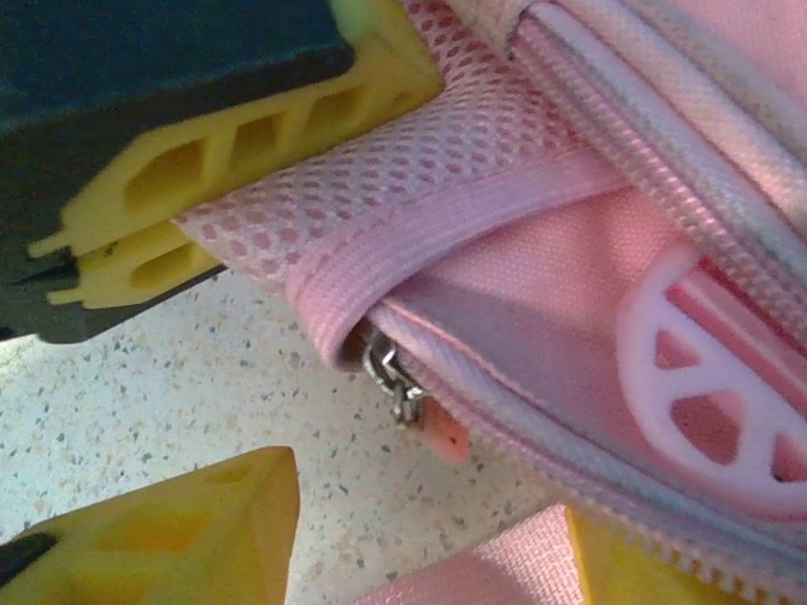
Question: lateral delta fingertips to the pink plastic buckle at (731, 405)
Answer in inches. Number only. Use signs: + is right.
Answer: +1.4

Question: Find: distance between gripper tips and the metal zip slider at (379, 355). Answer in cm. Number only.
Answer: 3.5

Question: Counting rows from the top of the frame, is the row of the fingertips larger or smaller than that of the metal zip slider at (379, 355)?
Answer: larger

